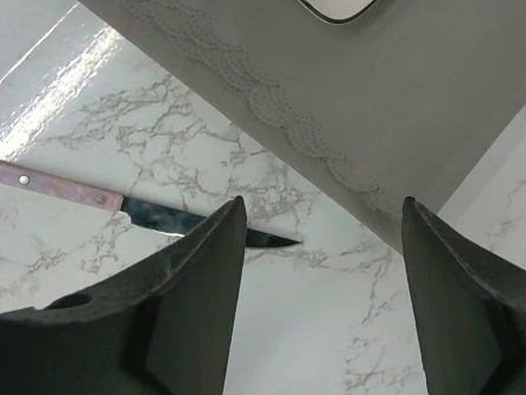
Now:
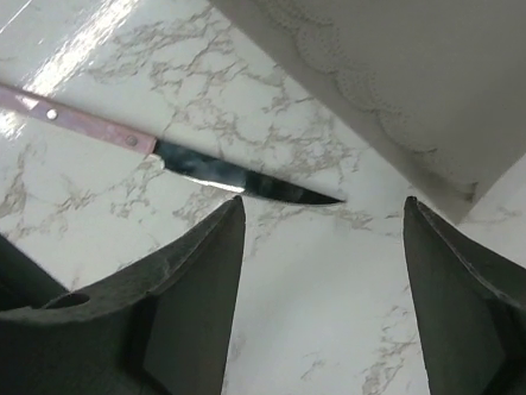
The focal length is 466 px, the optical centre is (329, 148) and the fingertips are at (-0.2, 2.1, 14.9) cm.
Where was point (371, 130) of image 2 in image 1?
[320, 175]
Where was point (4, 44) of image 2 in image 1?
out of view
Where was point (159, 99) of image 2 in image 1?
[125, 160]
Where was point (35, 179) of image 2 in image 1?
[6, 242]
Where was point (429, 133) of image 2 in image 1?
[371, 175]
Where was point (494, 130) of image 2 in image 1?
[429, 168]
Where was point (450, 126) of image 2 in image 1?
[390, 167]
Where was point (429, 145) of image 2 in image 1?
[372, 185]
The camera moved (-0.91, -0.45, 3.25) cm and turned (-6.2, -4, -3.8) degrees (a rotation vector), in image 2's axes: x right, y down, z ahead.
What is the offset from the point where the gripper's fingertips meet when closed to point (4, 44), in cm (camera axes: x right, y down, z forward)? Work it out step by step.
In image 1: out of view, so can't triangulate
Depth ≈ 26.2 cm
Right of the camera ≈ -18.5 cm
Down from the camera ≈ -5.9 cm
Offset = (right, down, depth) − fingertips = (-18.5, -5.9, 26.2) − (-0.2, 2.1, 14.9) = (-18.3, -8.0, 11.3) cm
Would the fingertips close on that exact spot? no
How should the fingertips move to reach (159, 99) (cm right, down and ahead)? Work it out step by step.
In image 1: (125, 160)
Lens distortion: small
With the camera's turn undone = (125, 160) rotated by (6.2, 4, 3.8) degrees = (163, 98)
Disparity in x = 163 − 159 = 4 px, too small to triangulate
Depth ≈ 27.5 cm
Right of the camera = (x − centre x) × depth ÷ focal length = (159 − 329) × 27.5 ÷ 466 = -10.0 cm
Down from the camera = (y − centre y) × depth ÷ focal length = (99 − 148) × 27.5 ÷ 466 = -2.9 cm
Offset = (right, down, depth) − fingertips = (-10.0, -2.9, 27.5) − (-0.2, 2.1, 14.9) = (-9.8, -5.0, 12.6) cm
Would the fingertips close on that exact spot? no
